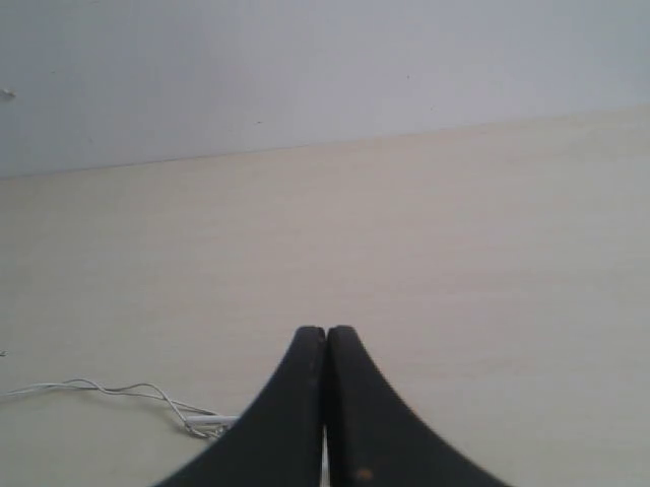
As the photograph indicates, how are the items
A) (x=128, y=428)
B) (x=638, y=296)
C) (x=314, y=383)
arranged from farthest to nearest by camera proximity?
(x=638, y=296) > (x=128, y=428) > (x=314, y=383)

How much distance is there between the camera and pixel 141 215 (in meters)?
0.59

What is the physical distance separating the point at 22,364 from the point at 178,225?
0.21 meters

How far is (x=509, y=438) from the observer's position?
29.7 centimetres

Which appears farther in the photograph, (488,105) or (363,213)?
(488,105)

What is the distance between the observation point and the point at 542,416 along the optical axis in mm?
307

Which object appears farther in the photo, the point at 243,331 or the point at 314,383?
the point at 243,331

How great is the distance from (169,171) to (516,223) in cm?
45.7

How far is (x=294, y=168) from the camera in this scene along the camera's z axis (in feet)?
2.15

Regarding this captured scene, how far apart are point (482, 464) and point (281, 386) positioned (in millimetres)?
246

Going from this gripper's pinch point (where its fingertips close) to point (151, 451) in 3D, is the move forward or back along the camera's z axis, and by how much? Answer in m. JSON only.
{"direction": "forward", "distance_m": 0.201}

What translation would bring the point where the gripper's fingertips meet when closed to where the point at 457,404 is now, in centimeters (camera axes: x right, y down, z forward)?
(8.4, 8.2, 20.1)

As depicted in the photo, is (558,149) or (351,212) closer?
(351,212)

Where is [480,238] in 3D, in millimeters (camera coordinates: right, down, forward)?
(148, 15, 471)

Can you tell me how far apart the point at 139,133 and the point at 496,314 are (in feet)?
1.81

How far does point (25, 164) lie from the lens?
2.459 ft

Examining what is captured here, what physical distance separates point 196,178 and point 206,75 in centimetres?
13.6

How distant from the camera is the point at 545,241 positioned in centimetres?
45.6

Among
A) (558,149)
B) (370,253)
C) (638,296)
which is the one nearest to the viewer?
(638,296)

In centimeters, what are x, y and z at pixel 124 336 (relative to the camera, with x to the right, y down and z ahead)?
(-16.5, 9.4, 41.7)

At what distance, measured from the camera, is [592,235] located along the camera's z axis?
45.5cm

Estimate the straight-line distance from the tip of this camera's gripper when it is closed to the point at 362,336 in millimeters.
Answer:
267

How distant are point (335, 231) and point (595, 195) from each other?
266 millimetres

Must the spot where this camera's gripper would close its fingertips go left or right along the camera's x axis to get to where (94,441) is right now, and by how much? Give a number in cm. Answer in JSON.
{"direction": "left", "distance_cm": 15.2}

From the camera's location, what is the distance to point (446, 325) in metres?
0.38

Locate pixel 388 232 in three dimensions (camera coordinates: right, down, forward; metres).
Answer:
(0.065, 0.009, 0.498)

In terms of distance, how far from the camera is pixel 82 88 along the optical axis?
683mm
